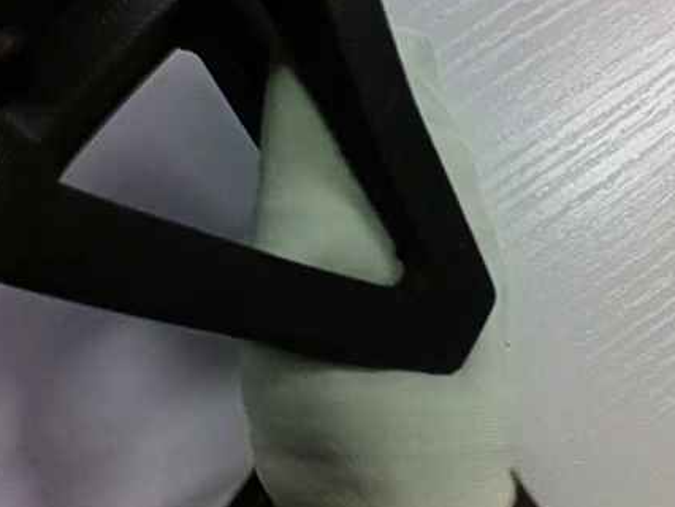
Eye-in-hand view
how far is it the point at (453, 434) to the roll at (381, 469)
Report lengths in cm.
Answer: 1.2 centimetres.
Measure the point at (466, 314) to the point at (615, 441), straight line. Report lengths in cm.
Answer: 4.7 centimetres.
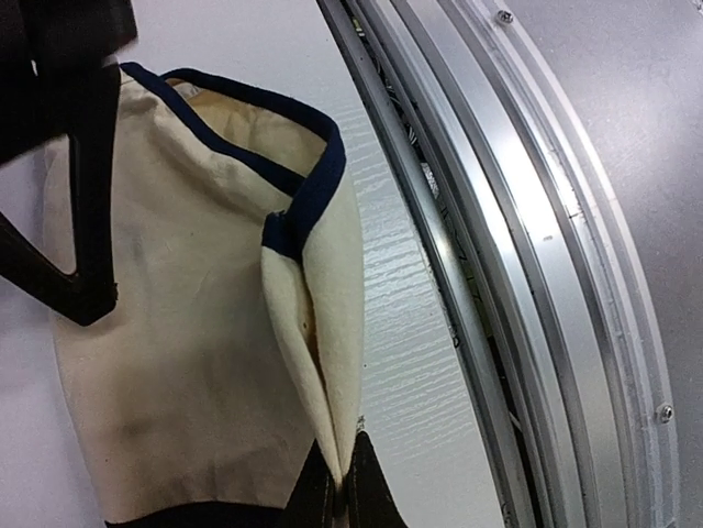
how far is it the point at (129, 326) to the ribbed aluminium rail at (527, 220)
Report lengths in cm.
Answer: 17.6 centimetres.
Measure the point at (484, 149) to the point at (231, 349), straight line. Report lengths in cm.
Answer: 13.9 centimetres.
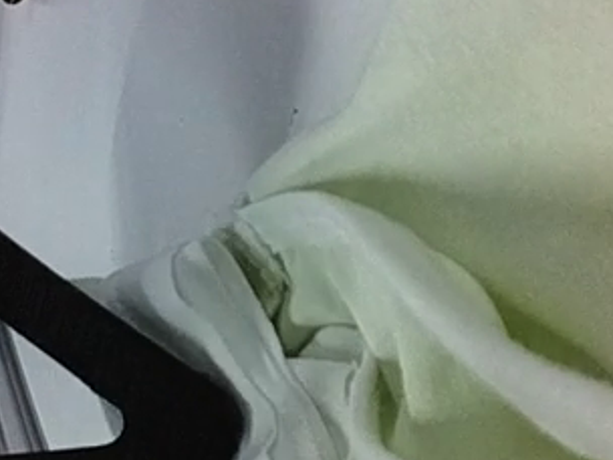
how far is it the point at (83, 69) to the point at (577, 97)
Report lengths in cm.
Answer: 18.5 centimetres.
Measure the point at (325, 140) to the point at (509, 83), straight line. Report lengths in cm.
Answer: 3.2 centimetres.
